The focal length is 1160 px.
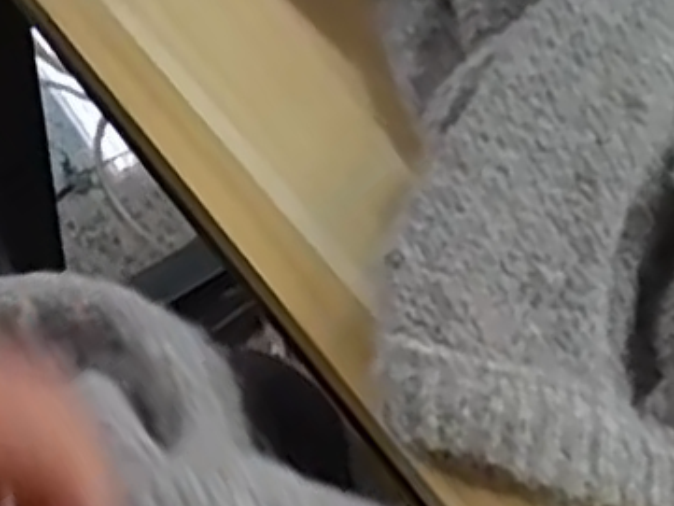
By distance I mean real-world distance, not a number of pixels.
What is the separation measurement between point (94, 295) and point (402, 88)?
0.531 feet

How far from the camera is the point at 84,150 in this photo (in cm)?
133.0

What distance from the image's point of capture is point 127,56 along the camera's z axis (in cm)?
52.5

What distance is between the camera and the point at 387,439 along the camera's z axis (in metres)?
0.431

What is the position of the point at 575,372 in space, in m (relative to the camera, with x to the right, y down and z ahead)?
(0.083, 0.042, 0.431)

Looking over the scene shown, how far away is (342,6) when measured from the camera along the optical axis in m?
0.566

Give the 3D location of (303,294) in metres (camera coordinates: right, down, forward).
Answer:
(-0.014, 0.016, 0.467)

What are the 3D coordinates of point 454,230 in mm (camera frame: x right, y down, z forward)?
(42, -8, 431)

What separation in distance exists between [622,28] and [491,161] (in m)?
0.070

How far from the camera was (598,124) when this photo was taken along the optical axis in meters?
0.436

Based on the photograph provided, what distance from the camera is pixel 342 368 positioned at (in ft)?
1.466

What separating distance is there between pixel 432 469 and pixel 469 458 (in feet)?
0.049

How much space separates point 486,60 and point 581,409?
0.439 ft

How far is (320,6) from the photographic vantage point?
56.4 centimetres

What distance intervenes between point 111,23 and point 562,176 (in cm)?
22.3

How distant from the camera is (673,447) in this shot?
16.94 inches

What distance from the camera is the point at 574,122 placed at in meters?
0.437
